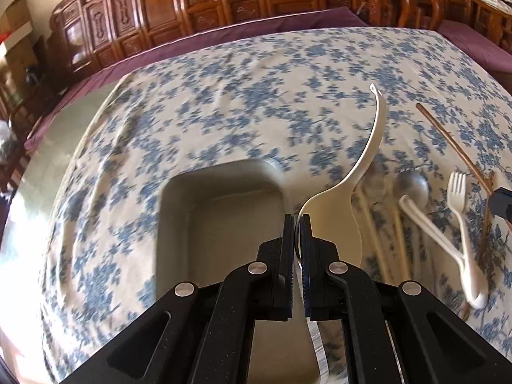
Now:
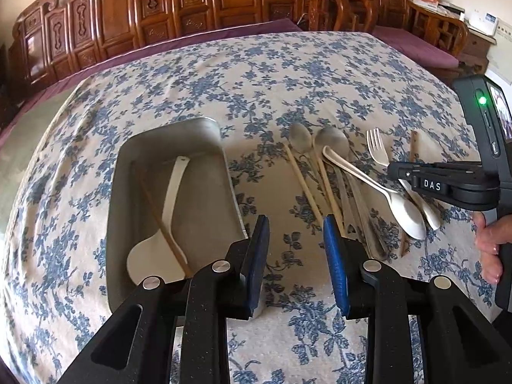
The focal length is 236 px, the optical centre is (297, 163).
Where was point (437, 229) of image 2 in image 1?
[497, 296]
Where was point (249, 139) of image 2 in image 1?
[316, 175]
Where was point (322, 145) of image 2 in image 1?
[399, 192]
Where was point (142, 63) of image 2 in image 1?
[189, 59]
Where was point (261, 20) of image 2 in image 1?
[318, 8]
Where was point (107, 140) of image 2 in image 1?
[149, 157]
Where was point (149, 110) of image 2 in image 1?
[196, 123]
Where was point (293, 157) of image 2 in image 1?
[367, 206]
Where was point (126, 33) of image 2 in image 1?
[173, 21]
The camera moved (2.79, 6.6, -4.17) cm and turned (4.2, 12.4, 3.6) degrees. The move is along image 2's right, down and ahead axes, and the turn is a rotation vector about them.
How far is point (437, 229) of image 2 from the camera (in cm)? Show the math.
In image 1: (497, 296)
Lens distortion: too large to triangulate
Depth by eye ≈ 22.2 cm
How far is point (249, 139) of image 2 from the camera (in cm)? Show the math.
In image 1: (316, 175)
Lens distortion: small
Corrected for the turn = (316, 175) rotated by (-4.2, -12.4, -3.6) degrees = (266, 193)
Shift in y = 193 - 139 = 54 px
Pixels from centre = 193 - 163 = 30 px
Depth = (focal length × move down - pixels from centre × move ahead) / shift = (236 × 6.6 - 30 × (-4.17)) / 54 = (1557.6 - (-125.1)) / 54 = 1682.7 / 54 = 31.2 cm
